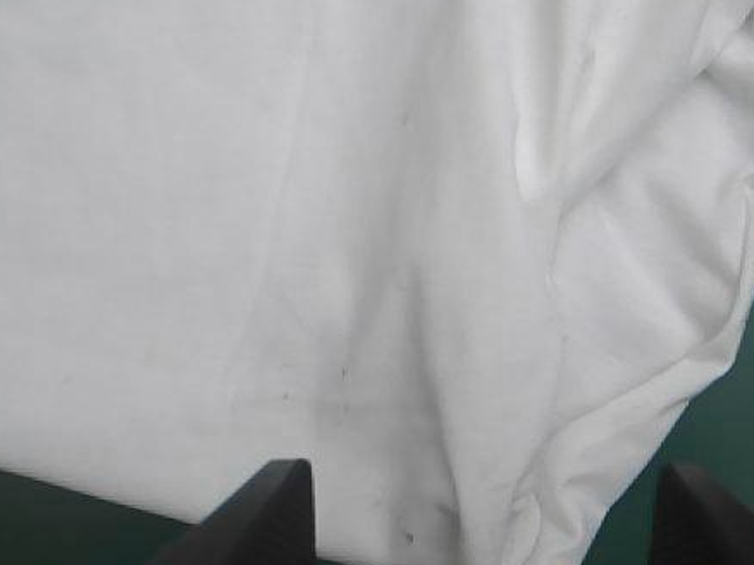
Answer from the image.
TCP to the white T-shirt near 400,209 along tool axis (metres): 0.16
